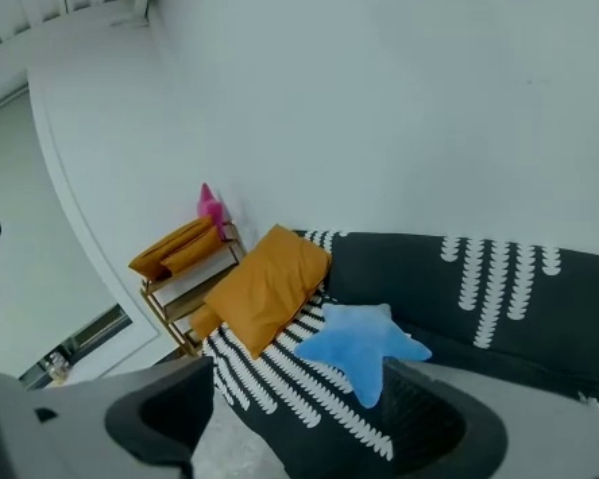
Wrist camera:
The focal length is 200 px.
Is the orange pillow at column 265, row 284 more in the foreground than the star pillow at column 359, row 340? No.
